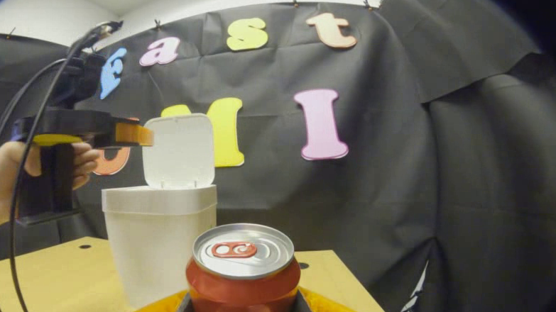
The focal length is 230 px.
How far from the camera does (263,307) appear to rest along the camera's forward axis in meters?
0.082

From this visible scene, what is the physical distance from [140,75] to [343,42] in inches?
38.50

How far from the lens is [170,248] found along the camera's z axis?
312 millimetres

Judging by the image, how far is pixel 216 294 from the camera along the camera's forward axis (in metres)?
0.080

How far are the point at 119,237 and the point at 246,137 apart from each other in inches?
23.99

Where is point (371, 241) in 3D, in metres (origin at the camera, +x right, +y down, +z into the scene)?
(0.362, 0.341, 0.738)

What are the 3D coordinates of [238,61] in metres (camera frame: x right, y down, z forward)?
(-0.158, -0.485, 0.920)

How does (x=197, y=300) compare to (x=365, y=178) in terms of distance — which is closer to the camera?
(x=197, y=300)

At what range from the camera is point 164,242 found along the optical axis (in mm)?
311

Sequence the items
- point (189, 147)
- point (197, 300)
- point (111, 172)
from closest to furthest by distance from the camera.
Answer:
point (197, 300) → point (189, 147) → point (111, 172)

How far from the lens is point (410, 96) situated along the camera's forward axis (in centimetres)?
78.8

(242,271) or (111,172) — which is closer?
(242,271)

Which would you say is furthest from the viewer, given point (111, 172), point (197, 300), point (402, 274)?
point (111, 172)

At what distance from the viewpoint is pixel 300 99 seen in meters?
0.838

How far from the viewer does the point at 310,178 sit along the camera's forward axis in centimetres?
78.6

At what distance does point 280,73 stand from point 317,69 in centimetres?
14.9

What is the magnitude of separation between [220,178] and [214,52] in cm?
67.2

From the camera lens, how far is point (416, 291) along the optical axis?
2.277ft

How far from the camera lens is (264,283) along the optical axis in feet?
0.282

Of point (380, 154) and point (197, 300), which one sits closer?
point (197, 300)

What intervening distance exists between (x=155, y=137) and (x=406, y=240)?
3.077ft

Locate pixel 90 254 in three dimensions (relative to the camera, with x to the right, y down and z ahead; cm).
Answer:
(-70.8, 39.6, 55.9)

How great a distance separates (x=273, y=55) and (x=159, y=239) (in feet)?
2.993
